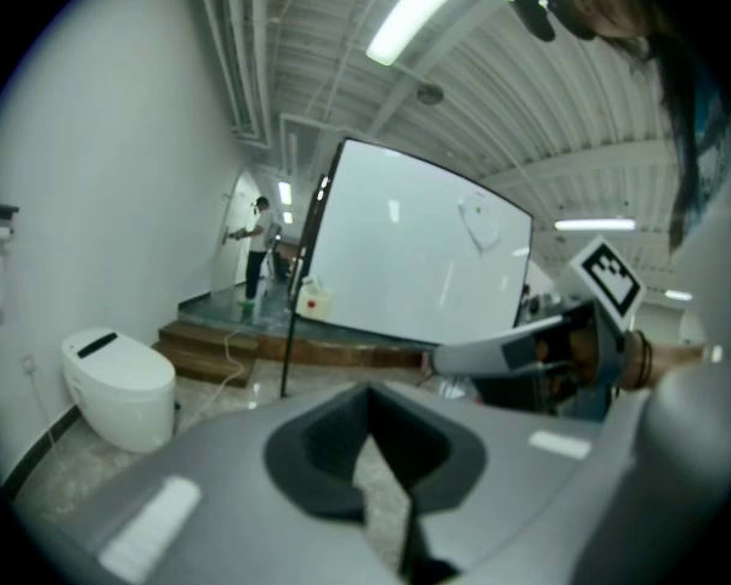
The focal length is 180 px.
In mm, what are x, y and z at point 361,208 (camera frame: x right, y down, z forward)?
(-19, -374, 765)

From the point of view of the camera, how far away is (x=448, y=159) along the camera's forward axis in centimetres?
201.0

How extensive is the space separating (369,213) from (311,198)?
10.655 ft

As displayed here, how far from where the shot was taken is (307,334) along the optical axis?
2025mm

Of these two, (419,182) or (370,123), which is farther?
(370,123)

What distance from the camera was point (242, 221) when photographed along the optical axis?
2.901 meters

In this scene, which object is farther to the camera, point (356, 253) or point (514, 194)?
point (514, 194)

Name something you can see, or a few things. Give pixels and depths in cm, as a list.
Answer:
- person (258, 243): 239.7 cm
- whiteboard (414, 262): 80.8 cm

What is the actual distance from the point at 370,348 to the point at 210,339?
1705mm

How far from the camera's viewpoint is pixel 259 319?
206.2cm

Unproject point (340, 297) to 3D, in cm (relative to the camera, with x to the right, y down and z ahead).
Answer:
(-10.9, 2.4, 79.2)

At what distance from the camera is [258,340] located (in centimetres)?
168.8

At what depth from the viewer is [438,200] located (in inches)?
31.18

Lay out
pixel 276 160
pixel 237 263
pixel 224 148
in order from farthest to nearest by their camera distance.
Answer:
pixel 237 263 > pixel 276 160 > pixel 224 148

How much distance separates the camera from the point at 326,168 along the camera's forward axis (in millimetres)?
2555

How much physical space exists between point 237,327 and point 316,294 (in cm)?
157.4

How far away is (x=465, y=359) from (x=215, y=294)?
338.2 centimetres

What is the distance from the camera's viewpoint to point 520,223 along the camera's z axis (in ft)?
2.776
